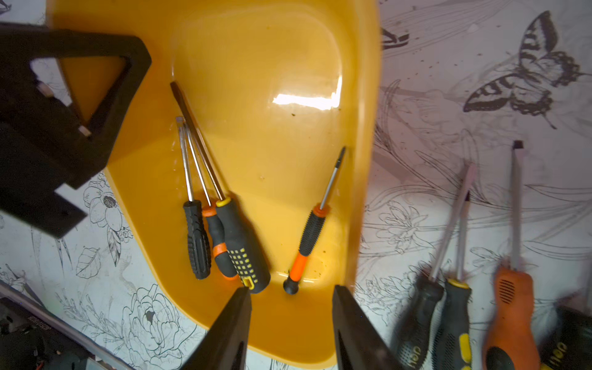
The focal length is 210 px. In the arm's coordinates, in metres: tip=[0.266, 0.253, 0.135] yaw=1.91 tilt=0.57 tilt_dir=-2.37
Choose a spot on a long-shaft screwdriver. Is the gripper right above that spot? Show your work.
Long-shaft screwdriver: pixel (410, 342)
Going straight down, the gripper lands at: (319, 246)
Gap right in the image ~ 0.075 m
Gap up in the image ~ -0.070 m
Image right, in the arm's axes = (cos(yaw), sin(yaw)) = (cos(1.91), sin(1.91)) = (-0.333, 0.943)
Image up, in the arm's axes = (-sin(yaw), cos(yaw)) = (-0.943, -0.333)
Move = gap right * image right + gap up * image up = 0.075 * (-0.333, 0.943) + (-0.070) * (-0.943, -0.333) = (0.041, 0.094) m
New position = tip + move = (0.266, 0.253) + (0.041, 0.094) = (0.307, 0.347) m
Distance to move = sqrt(0.041**2 + 0.094**2) = 0.103 m
Lined up (within 0.02 m)? 0.103 >= 0.02, so no
